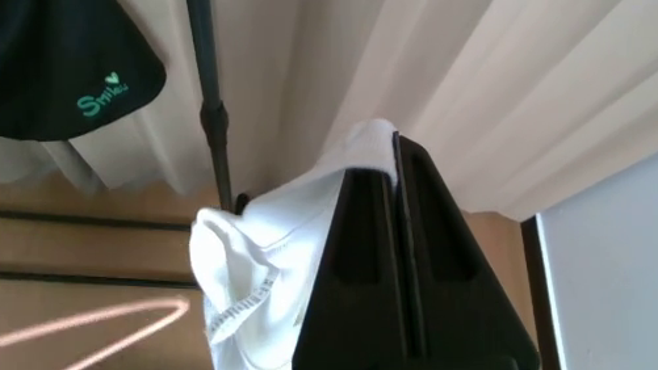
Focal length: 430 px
Which lies at the greater depth: point 399,57 or point 12,222?
point 12,222

Which is farther out, point 168,9 or point 185,231?
point 185,231

What distance separates point 20,299 from the camera? Measure in m. Leave out the unit.
1.163

How far does point 103,335 lie from the point of view of this shot? Measure in m. Leave out the unit.
1.161

From where this photo was taken, how far away is point 91,285? Measure in m. Leave out the unit.
1.203

Roughly how far is point 20,299 from point 399,57 in the actual scene? Measure in m. Leave out the unit.
1.137

Report the point-to-point distance between point 168,9 and point 103,335. Measure in m. Leave out the unit.
0.870

